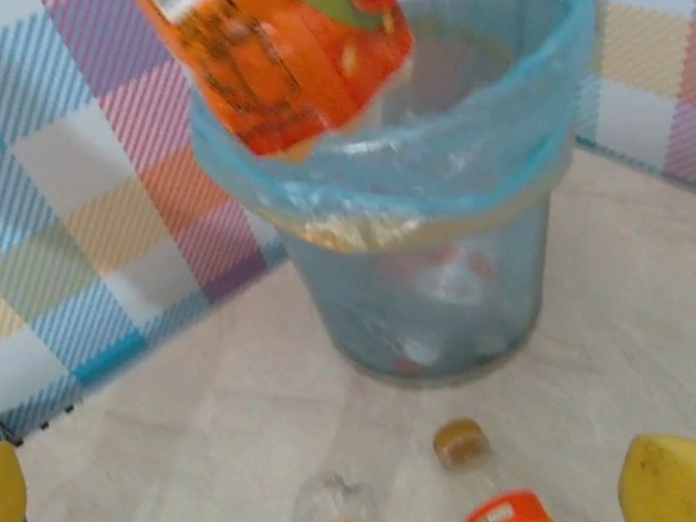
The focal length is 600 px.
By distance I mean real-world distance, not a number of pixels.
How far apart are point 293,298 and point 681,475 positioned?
0.58 m

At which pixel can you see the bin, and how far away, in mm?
(441, 188), 348 mm

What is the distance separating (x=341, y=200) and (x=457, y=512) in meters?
0.26

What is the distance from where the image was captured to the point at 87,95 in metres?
0.53

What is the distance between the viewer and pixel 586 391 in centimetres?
50.9

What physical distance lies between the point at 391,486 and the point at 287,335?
0.19 metres

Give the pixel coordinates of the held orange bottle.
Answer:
(249, 6)

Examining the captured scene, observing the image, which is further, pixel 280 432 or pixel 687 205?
pixel 687 205

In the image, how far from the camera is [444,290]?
17.81 inches

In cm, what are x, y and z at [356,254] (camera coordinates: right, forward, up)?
(0.5, 40.9, 0.5)

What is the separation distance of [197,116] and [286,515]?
319mm

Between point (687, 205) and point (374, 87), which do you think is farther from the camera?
point (687, 205)

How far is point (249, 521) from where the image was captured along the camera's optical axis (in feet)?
1.60

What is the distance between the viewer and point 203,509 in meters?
0.50

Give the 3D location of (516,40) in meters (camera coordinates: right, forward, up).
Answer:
(0.134, 0.479, 0.175)

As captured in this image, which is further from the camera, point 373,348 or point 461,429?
point 373,348

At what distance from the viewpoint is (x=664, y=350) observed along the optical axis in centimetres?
52.0

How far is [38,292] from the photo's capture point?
59.3 centimetres

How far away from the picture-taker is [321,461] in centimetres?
51.3
